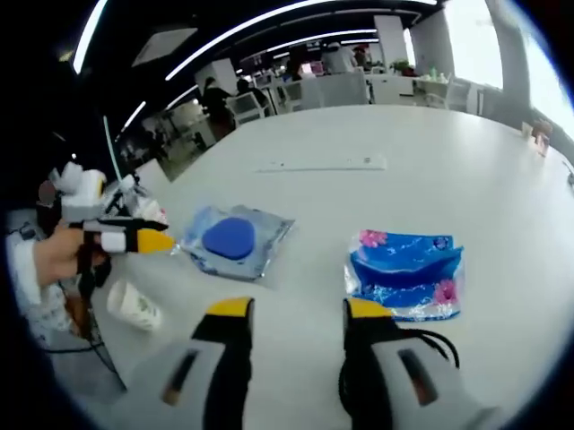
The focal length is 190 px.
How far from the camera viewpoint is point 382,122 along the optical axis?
0.525 m

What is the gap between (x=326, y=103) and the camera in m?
1.052

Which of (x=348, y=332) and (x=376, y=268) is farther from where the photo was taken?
(x=376, y=268)

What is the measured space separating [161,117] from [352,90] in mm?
5608

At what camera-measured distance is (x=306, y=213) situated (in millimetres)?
301

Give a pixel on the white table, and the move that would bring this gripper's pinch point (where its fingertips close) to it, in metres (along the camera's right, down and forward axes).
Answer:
(448, 170), offset (0.303, -0.151, 0.154)

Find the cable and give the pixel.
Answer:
(443,337)

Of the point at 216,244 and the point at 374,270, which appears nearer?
the point at 374,270

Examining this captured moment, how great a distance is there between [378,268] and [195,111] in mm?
6027

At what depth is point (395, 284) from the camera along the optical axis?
0.171 meters

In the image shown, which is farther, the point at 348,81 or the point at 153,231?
the point at 348,81

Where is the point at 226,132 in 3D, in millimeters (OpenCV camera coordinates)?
(-1333, -1649, 3194)

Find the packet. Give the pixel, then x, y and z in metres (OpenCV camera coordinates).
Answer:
(235,240), at (-0.093, 0.036, 0.280)

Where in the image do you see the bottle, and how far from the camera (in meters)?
[147, 206], 0.256 meters

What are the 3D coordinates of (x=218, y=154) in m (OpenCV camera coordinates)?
(-0.316, -0.258, 0.694)

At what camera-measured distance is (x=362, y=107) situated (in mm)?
712

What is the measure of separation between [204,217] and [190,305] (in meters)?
0.176

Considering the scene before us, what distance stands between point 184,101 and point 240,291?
6.150m

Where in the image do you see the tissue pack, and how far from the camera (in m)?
[407, 273], 0.160 m

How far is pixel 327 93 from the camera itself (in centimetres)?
100.5

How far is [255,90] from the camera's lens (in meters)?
2.324

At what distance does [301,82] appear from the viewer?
3.387 ft
